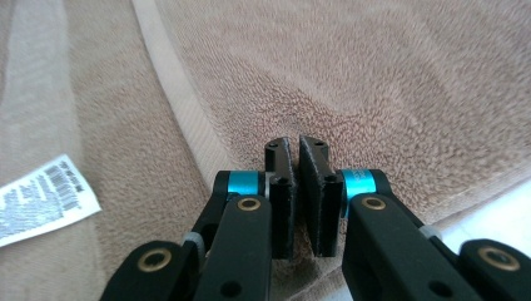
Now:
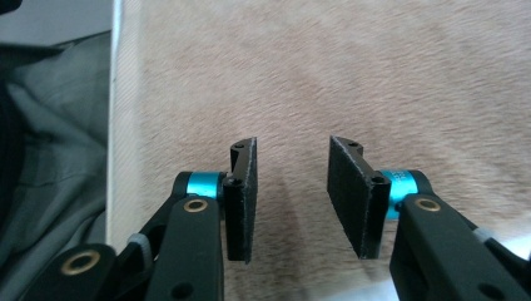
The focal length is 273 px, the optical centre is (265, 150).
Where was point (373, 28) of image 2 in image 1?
[194, 78]
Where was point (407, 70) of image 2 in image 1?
[216, 128]
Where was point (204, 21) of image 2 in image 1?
[21, 84]
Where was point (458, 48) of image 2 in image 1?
[273, 94]
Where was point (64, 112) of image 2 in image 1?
out of view
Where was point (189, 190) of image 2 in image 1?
on the gripper
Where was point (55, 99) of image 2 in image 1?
out of view
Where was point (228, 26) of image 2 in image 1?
[45, 89]
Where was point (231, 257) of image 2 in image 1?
on the gripper
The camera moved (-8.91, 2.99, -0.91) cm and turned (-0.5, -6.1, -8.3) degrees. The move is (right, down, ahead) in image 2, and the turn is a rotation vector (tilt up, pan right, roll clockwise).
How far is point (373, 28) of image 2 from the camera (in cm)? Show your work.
In image 1: (194, 78)
Lens distortion: small
With the camera's turn undone = (194, 78) rotated by (0.5, 6.1, 8.3) degrees = (235, 70)
Disparity in x = 235 − 373 = -138 px
Pixels from centre = 235 − 265 = -30 px
Depth = (focal length × move right − pixels from centre × move ahead) ÷ disparity = (273 × (-8.91) − (-30) × (-0.91)) ÷ (-138) = (-2432.43 − 27.3) ÷ (-138) = -2459.73 ÷ (-138) = 17.8 cm
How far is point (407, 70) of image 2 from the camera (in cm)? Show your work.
In image 1: (216, 128)
Lens distortion: small
With the camera's turn undone = (216, 128) rotated by (0.5, 6.1, 8.3) degrees = (249, 121)
Disparity in x = 249 − 407 = -158 px
Pixels from centre = 249 − 265 = -16 px
Depth = (focal length × move right − pixels from centre × move ahead) ÷ disparity = (273 × (-8.91) − (-16) × (-0.91)) ÷ (-158) = (-2432.43 − 14.56) ÷ (-158) = -2446.99 ÷ (-158) = 15.5 cm
